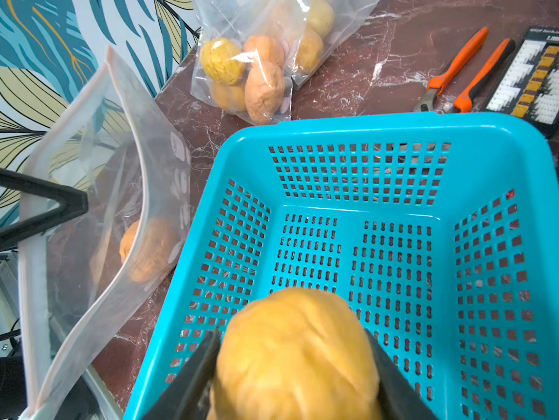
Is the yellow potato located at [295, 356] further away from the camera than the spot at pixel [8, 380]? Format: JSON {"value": false}
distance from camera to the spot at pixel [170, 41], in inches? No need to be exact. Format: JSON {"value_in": 25}
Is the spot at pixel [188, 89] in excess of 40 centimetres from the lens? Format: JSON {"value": true}
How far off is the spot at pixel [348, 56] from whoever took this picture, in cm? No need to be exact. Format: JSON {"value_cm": 39}
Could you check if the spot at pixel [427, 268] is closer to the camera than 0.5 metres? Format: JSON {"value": true}
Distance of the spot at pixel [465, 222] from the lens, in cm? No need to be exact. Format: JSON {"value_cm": 21}
